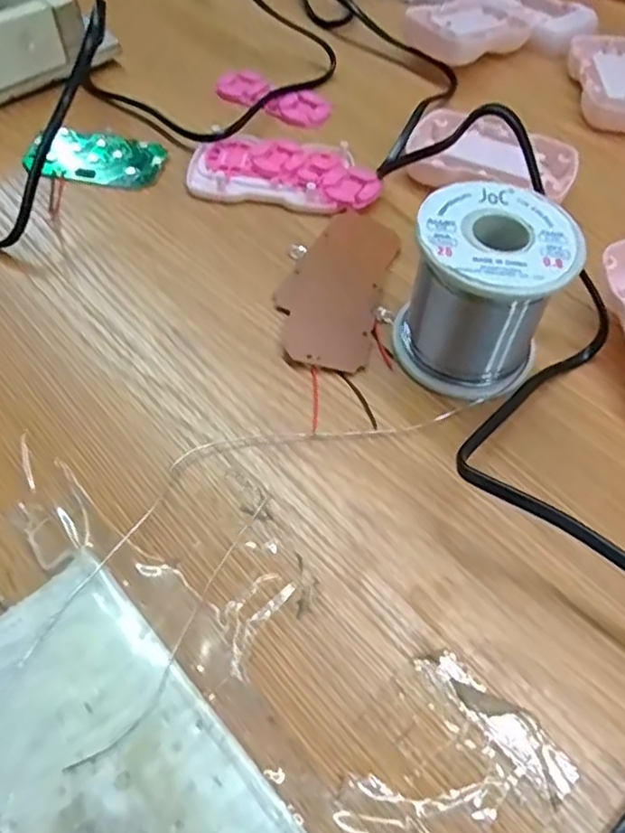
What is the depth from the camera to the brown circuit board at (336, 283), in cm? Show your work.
Opposite edges: (355, 213), (311, 366)
Real size parallel to the image plane ~ 7.6 cm
Apparent size = sqrt((355 - 311)**2 + (366 - 213)**2) = 159 px
Focal length ~ 660 px
Distance from the camera = focal length * real size / apparent size = 660 * 7.6 / 159 = 31.5 cm
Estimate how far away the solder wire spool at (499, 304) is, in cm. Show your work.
Opposite edges: (488, 182), (488, 398)
Real size parallel to the image plane ~ 8.9 cm
Apparent size = 398 - 182 = 216 px
Distance from the camera = focal length * real size / apparent size = 660 * 8.9 / 216 = 27.2 cm
